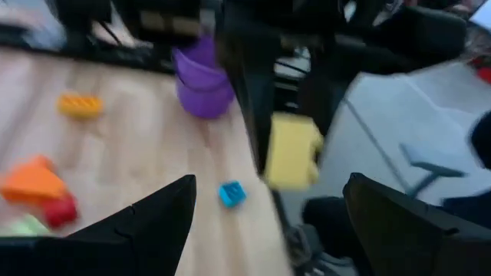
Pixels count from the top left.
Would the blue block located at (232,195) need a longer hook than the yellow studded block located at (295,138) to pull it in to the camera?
yes
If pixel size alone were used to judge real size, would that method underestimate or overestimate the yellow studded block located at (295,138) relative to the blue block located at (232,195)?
overestimate
